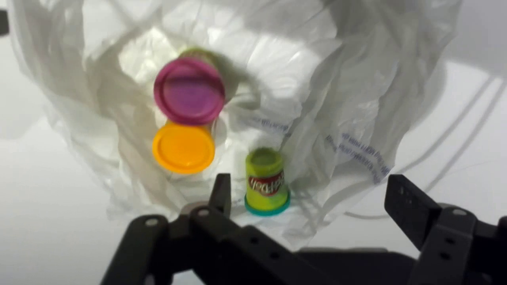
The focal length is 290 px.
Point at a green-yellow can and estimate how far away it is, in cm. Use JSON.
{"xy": [266, 183], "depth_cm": 29.4}
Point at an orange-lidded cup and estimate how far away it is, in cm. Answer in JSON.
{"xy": [184, 148], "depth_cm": 24.0}
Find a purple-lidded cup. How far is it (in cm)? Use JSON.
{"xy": [189, 91], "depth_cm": 21.1}
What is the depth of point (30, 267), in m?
0.418
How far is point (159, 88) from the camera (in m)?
0.206
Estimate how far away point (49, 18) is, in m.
0.182
